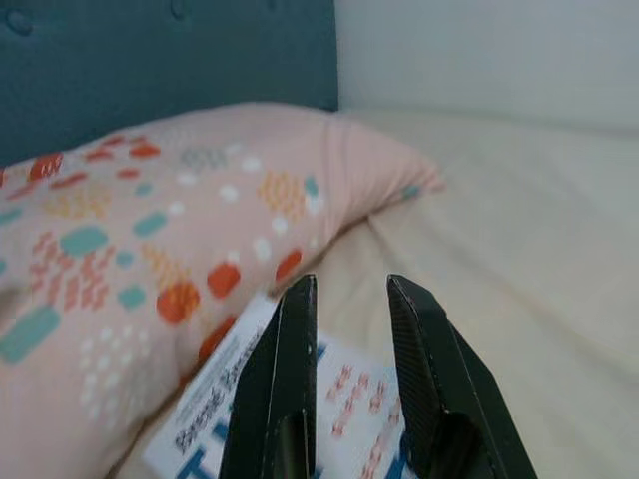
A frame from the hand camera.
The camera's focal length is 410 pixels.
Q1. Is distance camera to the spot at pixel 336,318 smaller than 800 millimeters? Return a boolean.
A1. True

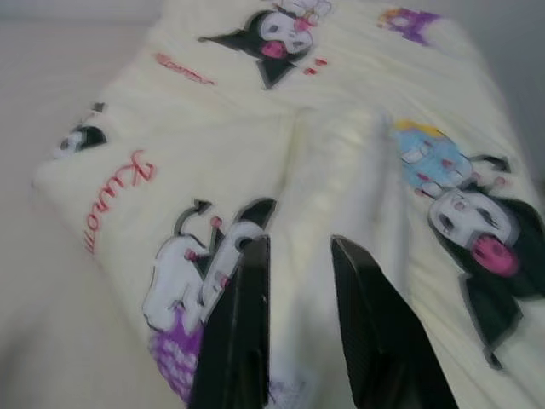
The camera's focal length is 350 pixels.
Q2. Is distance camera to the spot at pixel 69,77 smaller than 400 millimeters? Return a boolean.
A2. False

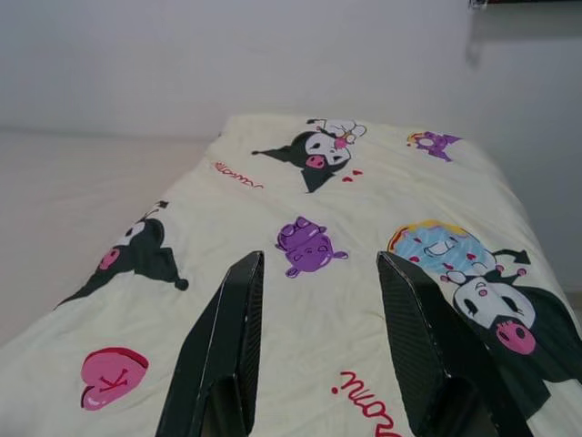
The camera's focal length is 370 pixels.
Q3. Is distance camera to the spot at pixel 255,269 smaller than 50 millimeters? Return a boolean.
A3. False

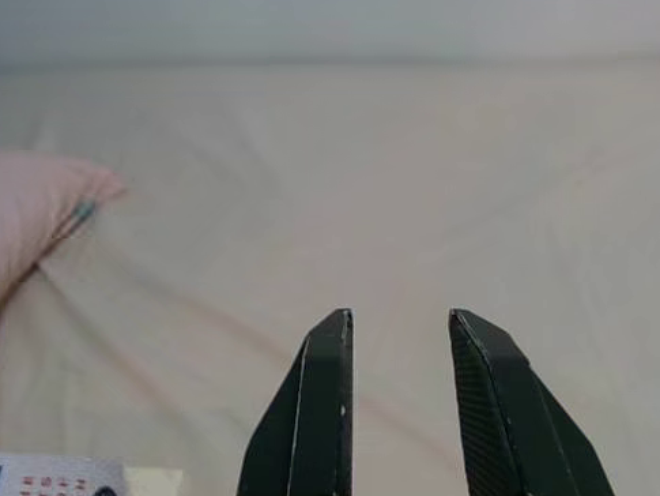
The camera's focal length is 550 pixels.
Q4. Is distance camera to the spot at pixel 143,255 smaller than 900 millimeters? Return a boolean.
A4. True

